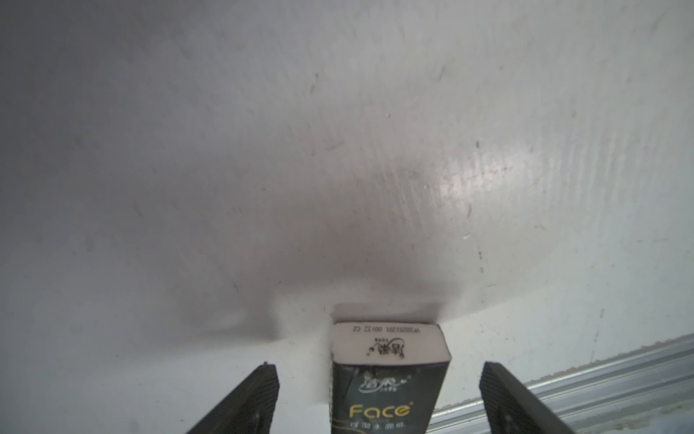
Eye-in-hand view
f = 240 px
Operator: Pixel <161, 209> — depth? No need to be exact. Say it as you would aloud.
Robot: eight centimetres
Operator: Pixel <215, 87> — depth? No need to be exact. Say it as you would aloud.
Robot: six centimetres
Operator: Pixel <206, 102> — depth? No need to be exact. Say it as you would aloud.
Robot: seven centimetres
Operator: Pixel <437, 147> — depth? No need to be exact. Say it as you would aloud.
Robot: eight centimetres
Operator: Pixel <249, 125> — depth? No need to be exact. Say it as you would aloud.
Robot: seven centimetres
